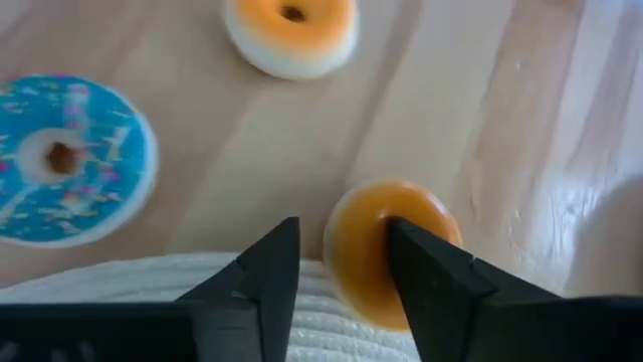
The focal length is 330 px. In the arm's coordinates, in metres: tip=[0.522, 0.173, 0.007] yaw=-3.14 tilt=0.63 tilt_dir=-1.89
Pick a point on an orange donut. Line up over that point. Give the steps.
Orange donut: pixel (376, 262)
Going straight down, the gripper lands at: (351, 235)
Error right in the picture ≈ 0.006 m
Error up in the picture ≈ -0.009 m
Picture right, in the arm's axes = (cos(yaw), sin(yaw)) = (cos(-3.14), sin(-3.14)) = (-1.000, -0.002)
Picture up, in the arm's axes = (-sin(yaw), cos(yaw)) = (0.002, -1.000)
Move = error right × picture right + error up × picture up = 0.006 × (-1.000, -0.002) + (-0.009) × (0.002, -1.000) = (-0.006, 0.009) m
Goal = tip + move = (0.522, 0.173) + (-0.006, 0.009) = (0.516, 0.182) m
Distance to move = √((-0.006)² + 0.009²) = 0.011 m
Lined up before moving (within 0.02 m)? 0.011 < 0.02, so yes
